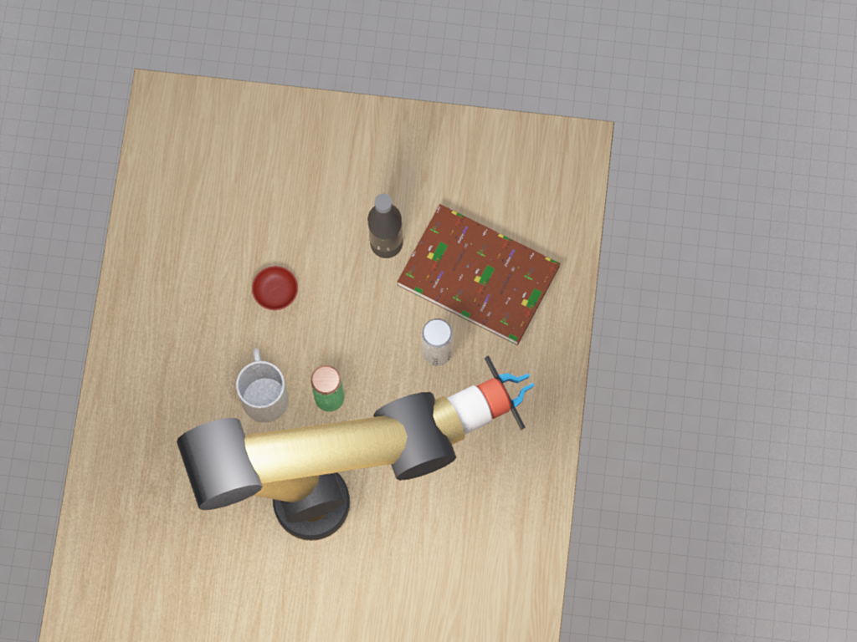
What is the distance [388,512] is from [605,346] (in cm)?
96.1

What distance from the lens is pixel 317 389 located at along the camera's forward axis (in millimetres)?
3878

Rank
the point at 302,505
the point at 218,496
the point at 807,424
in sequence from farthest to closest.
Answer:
the point at 807,424 → the point at 302,505 → the point at 218,496

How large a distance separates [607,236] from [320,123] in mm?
907

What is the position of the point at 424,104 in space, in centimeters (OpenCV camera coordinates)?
(-0.7, -40.0, 416.2)

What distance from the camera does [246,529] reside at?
394.8 cm

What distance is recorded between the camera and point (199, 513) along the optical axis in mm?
3957

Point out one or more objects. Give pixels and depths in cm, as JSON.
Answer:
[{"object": "bottle", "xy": [385, 227], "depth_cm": 393.2}, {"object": "bowl", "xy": [274, 287], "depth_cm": 406.4}]

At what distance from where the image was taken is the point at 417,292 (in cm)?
405.3

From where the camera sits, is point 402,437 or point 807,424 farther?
point 807,424

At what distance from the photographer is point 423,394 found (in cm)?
358.3

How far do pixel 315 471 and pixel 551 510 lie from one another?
60.6cm

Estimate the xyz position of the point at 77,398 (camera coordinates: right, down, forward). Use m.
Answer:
(-0.738, 0.163, 4.735)

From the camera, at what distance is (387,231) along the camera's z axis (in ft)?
12.928

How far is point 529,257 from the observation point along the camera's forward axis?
13.312 feet

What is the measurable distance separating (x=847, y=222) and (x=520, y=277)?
3.540 feet

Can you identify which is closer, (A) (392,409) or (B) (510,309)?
(A) (392,409)

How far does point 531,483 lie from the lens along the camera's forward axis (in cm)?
396.7
